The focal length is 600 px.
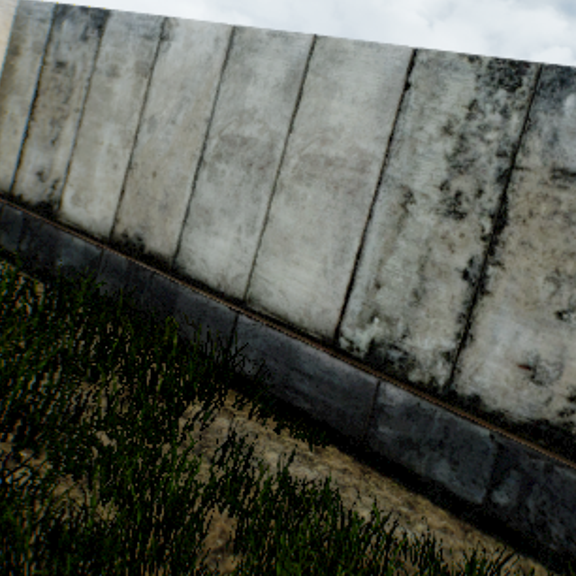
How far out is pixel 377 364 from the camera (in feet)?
18.2

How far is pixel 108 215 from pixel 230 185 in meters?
2.11

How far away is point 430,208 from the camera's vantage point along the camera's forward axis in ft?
17.1

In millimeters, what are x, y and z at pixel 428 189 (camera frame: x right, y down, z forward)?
(1266, -895, 5221)

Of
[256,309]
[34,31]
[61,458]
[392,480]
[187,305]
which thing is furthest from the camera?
[34,31]

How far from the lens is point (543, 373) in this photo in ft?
15.0

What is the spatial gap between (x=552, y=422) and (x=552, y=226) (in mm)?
1532

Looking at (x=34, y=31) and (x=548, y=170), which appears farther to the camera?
(x=34, y=31)

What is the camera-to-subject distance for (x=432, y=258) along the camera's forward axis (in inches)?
205

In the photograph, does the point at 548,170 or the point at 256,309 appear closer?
the point at 548,170

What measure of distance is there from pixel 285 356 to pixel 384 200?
1.87 metres

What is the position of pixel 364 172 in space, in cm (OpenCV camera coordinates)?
(74, -112, 565)

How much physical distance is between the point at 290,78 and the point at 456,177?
2250mm

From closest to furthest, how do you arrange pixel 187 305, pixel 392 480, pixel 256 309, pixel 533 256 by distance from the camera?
pixel 533 256 → pixel 392 480 → pixel 256 309 → pixel 187 305

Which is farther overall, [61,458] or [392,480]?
[392,480]

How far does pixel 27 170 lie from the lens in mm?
9297

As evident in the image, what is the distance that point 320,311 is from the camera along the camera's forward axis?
5952mm

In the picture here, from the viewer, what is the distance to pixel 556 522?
4.49 m

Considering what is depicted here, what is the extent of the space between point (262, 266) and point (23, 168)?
190 inches

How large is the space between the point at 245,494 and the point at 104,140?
18.1 ft

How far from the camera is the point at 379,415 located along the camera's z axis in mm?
5483

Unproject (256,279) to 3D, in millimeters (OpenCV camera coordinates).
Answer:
(-290, -115, 6483)

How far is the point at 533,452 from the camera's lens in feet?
15.1
